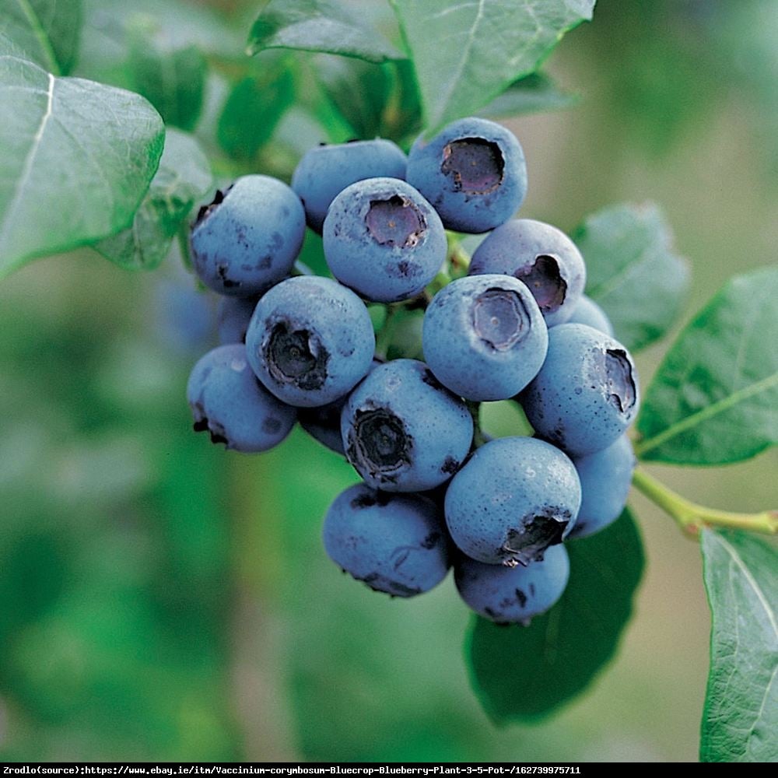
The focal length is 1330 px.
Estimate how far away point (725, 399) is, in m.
0.186
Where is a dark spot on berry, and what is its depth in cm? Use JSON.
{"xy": [296, 356], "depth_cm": 14.4}
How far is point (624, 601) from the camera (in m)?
0.192
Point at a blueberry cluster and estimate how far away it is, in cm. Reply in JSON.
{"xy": [436, 394], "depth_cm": 14.4}
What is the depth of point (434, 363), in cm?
14.3
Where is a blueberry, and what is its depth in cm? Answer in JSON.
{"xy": [513, 501], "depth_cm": 14.1}
